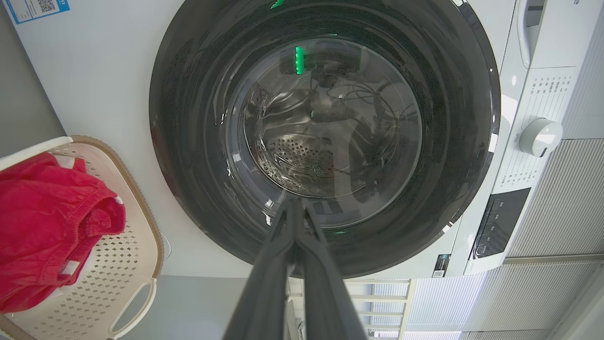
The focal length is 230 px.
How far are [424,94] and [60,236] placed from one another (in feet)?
1.576

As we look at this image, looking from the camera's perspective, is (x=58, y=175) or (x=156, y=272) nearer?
(x=58, y=175)

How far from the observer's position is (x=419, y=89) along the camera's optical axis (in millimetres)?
289

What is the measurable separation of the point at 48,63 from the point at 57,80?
0.082 feet

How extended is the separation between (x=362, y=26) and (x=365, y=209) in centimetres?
26.2

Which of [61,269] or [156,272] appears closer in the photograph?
[61,269]

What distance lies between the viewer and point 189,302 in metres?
0.712

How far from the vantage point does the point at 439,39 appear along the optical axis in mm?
252

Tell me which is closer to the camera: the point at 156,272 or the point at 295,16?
the point at 295,16

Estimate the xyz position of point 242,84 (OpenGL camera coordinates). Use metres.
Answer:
(-0.079, 0.111, -0.313)

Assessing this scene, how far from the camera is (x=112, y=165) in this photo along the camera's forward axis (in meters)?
0.338

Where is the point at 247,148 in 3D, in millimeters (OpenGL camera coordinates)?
(-85, 27, -369)

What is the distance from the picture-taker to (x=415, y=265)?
421mm

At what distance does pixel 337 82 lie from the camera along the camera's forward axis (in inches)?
12.59

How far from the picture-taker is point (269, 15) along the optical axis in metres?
0.253

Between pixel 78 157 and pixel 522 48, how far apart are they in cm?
62.0

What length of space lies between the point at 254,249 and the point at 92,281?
27.4cm

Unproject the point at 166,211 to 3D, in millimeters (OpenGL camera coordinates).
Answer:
(-242, -83, -414)

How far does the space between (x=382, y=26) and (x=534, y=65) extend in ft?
0.729

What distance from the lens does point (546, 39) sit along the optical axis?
0.910 ft

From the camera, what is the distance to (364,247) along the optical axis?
37.4 centimetres
